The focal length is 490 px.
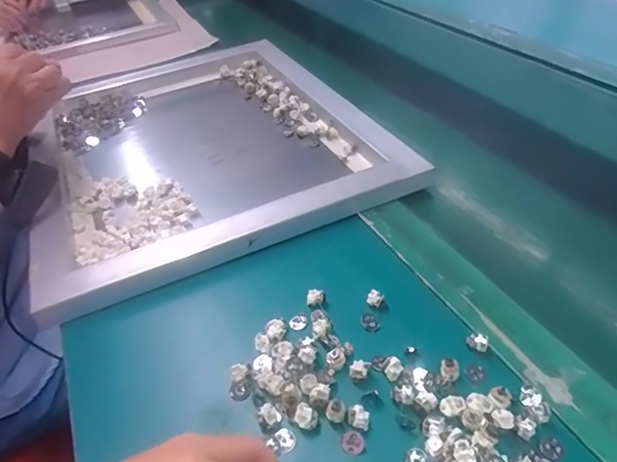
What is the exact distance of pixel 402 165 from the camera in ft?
1.775

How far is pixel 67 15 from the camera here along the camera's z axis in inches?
53.03

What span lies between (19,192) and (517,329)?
497 millimetres

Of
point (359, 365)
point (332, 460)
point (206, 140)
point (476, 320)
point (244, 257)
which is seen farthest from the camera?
point (206, 140)

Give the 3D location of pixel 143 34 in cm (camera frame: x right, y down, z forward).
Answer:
(-35.7, -42.7, 106.7)

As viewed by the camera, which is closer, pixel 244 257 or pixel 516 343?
pixel 516 343

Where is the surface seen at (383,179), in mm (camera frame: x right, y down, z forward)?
(79, -54, 522)

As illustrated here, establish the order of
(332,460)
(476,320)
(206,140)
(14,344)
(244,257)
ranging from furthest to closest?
(206,140) → (14,344) → (244,257) → (476,320) → (332,460)

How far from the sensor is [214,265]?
0.483 meters

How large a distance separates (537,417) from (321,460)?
0.146 metres

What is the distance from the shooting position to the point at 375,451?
33.1 centimetres

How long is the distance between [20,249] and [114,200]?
0.112 metres

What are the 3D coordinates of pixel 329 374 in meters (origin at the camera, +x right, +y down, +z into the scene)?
(0.016, 0.109, 0.375)

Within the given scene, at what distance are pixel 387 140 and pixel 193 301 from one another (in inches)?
11.67

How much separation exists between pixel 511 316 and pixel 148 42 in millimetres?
965

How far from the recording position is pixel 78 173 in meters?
0.627

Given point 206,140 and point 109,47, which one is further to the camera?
point 109,47

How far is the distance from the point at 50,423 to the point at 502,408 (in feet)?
1.845

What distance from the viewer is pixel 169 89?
2.758ft

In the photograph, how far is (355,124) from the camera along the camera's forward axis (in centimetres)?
65.4

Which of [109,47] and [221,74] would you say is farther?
[109,47]

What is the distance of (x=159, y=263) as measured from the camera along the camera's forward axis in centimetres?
46.2

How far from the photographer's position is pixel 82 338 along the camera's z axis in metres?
0.452
